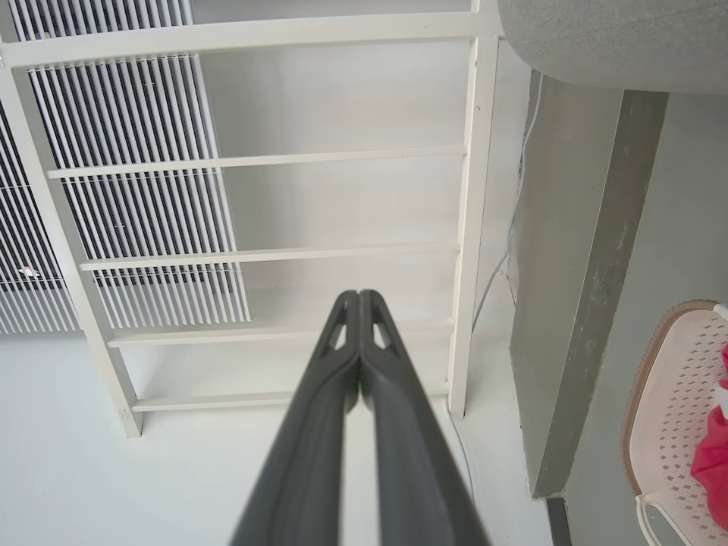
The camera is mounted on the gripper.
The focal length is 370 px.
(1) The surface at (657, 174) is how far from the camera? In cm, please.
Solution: 57.6 cm.
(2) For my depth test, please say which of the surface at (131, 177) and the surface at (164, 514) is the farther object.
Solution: The surface at (164, 514).
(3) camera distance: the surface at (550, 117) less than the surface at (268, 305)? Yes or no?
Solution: Yes.
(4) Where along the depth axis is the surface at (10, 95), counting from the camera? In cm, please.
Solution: 61.0 cm.
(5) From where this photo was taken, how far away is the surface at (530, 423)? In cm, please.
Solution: 90.3 cm.
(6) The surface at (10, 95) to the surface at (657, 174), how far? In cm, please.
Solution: 110.4 cm.
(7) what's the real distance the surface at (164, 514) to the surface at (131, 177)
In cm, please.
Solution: 82.2 cm.
